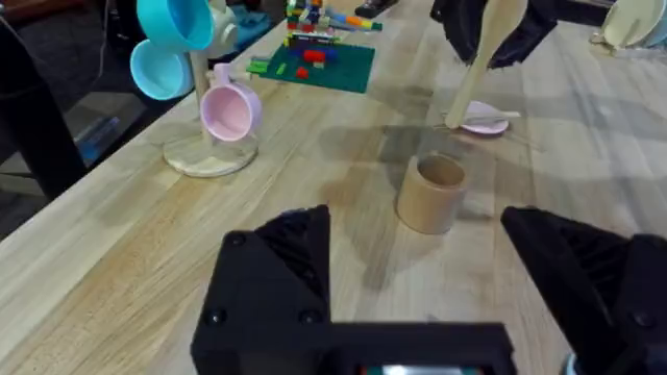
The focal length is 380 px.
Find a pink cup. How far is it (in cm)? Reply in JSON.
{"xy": [230, 108], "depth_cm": 37.8}
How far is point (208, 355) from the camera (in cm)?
9.8
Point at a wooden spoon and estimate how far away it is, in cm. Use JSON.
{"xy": [494, 24], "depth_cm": 27.3}
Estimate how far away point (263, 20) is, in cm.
212.9
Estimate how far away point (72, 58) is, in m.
2.084
